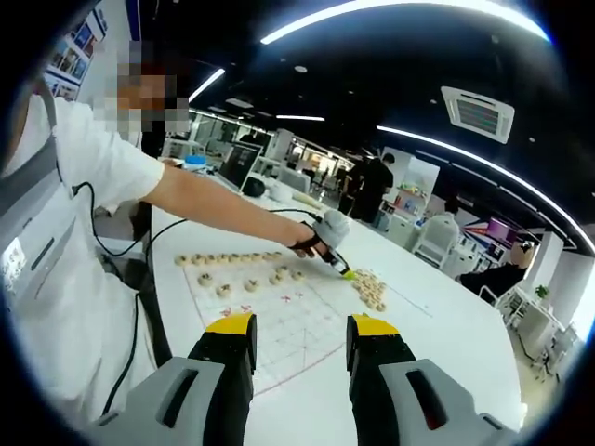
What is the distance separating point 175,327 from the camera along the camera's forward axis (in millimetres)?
207

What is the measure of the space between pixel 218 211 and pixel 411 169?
4526mm

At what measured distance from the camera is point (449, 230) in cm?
203.7

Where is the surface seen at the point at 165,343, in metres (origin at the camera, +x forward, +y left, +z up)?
(0.196, 0.199, -0.173)

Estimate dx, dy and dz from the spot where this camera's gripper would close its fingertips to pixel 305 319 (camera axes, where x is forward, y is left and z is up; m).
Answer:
(0.198, 0.004, -0.114)

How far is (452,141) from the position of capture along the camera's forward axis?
9.073 ft

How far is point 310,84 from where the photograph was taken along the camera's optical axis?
3053 mm

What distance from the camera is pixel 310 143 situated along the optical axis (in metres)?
5.008

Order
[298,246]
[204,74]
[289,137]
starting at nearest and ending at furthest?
1. [298,246]
2. [204,74]
3. [289,137]

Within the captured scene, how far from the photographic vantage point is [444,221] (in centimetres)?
213.4

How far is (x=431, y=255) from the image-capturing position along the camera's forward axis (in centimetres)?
220.5

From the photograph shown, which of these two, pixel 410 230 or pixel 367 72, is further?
pixel 410 230

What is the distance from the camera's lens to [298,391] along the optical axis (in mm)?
184

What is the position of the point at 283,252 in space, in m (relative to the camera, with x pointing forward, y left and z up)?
(0.548, 0.051, -0.076)

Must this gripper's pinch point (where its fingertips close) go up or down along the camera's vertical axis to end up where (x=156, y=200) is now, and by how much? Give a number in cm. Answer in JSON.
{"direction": "up", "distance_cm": 9.9}

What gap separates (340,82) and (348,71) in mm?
441

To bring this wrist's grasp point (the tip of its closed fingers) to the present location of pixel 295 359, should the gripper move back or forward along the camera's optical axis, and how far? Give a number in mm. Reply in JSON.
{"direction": "forward", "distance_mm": 109}

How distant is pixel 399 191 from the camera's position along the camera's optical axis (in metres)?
3.935

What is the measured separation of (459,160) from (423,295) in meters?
5.194

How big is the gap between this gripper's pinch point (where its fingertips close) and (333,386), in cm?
18.8

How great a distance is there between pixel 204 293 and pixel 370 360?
0.308 meters

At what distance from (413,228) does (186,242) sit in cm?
331.4

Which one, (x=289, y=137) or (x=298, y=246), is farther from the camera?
(x=289, y=137)

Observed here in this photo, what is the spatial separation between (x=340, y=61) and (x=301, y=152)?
10.251 ft

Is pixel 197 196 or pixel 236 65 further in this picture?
pixel 236 65

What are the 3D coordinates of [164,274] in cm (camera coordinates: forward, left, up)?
(28.8, 25.1, -9.1)

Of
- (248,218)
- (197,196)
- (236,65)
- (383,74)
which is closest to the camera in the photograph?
(197,196)
